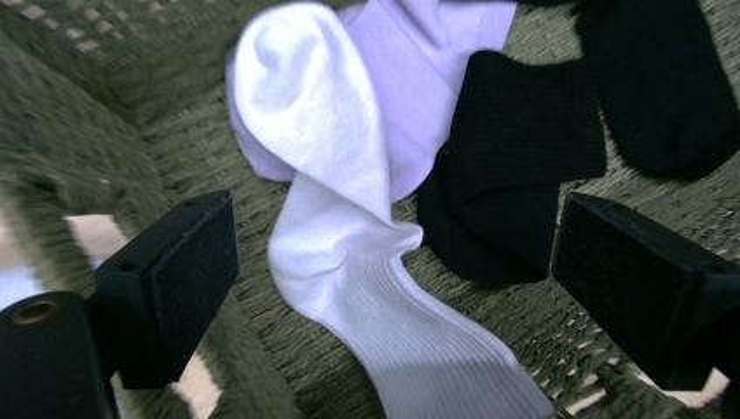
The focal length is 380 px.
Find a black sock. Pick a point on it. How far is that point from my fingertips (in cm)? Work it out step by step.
Where the fingertips would meet: pixel (403, 216), depth ≈ 11.2 cm
Black sock: pixel (526, 144), depth ≈ 20.1 cm
Ahead = object depth - fingertip depth = 20.1 - 11.2 = 8.9 cm
Right of the fingertips ≈ 7.3 cm
Down from the fingertips ≈ -3.7 cm
Distance = √(ahead² + right² + down²) = √(8.9² + 7.3² + (-3.7)²) = 12.1 cm
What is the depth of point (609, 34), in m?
0.22
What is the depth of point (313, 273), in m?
0.20
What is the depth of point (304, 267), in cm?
20.3
